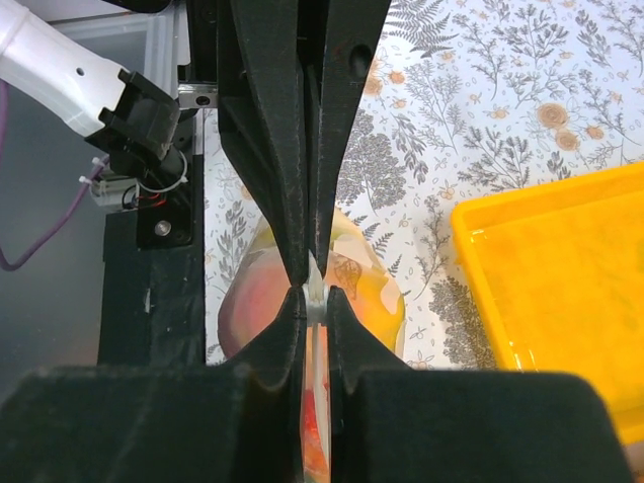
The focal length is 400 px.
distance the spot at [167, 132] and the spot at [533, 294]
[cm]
43.1 centimeters
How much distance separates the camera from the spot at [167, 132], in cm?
41.5 centimeters
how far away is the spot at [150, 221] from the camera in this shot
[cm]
49.1 centimeters
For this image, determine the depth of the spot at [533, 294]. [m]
0.435 meters
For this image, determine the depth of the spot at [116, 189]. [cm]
51.4 centimeters
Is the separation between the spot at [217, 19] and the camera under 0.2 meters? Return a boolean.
true
